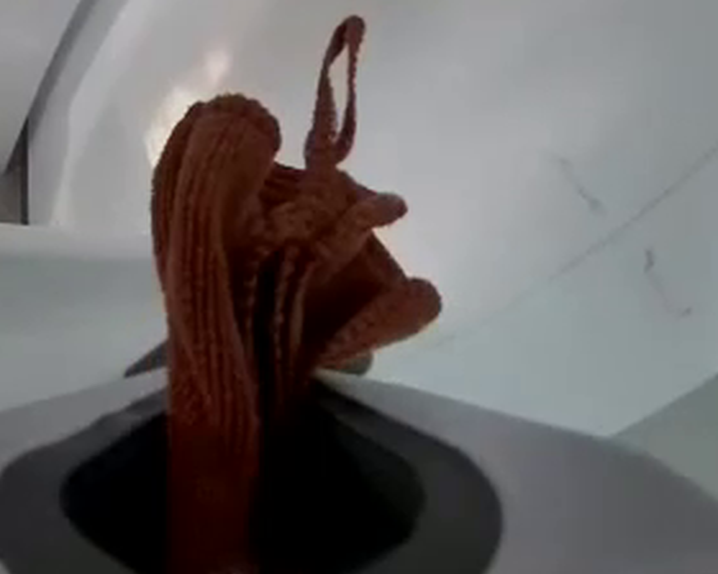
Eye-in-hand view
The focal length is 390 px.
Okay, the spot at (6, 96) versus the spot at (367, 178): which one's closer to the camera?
the spot at (367, 178)
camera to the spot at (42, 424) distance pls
approximately 63 mm
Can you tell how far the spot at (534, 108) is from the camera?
approximately 230 mm
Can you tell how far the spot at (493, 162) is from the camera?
approximately 247 mm
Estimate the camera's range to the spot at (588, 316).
approximately 231 mm
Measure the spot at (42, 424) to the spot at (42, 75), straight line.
approximately 989 mm
